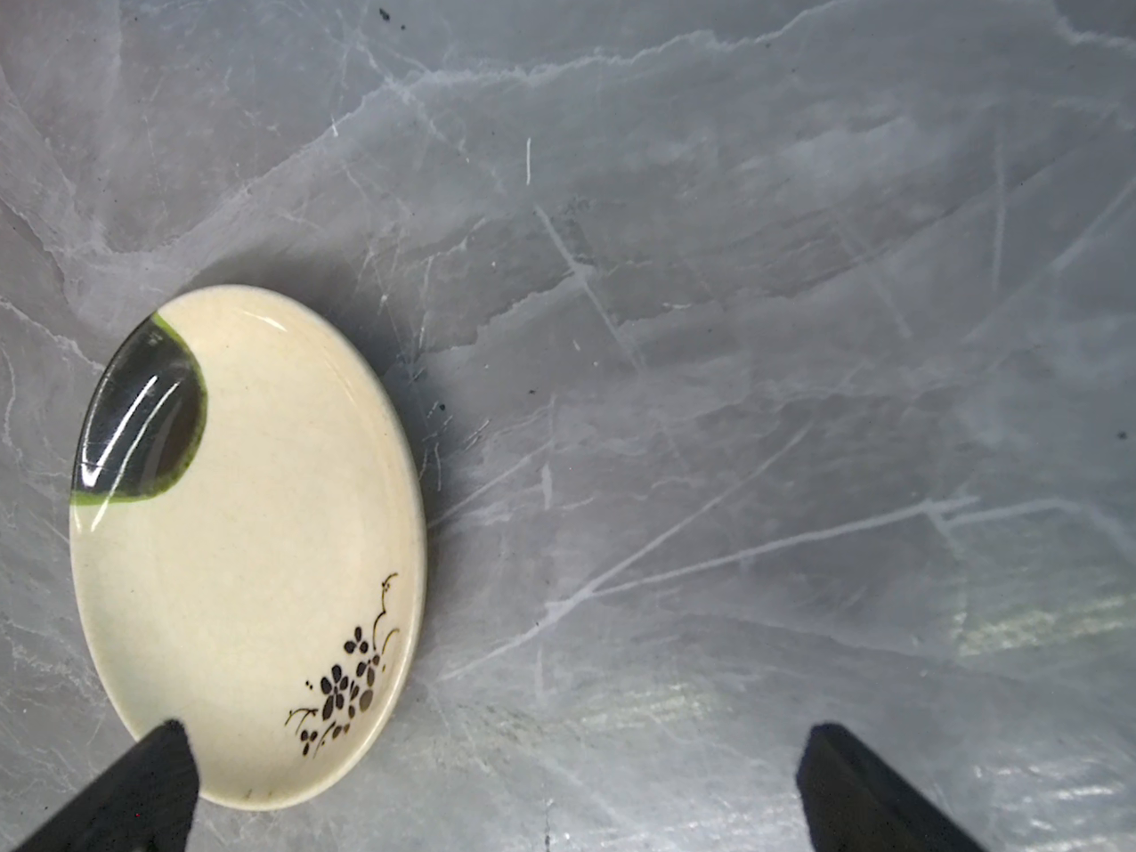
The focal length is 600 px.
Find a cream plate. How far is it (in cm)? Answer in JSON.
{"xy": [244, 494], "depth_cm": 20.5}
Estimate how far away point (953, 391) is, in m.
0.125
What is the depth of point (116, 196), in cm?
24.0
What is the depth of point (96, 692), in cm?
24.3
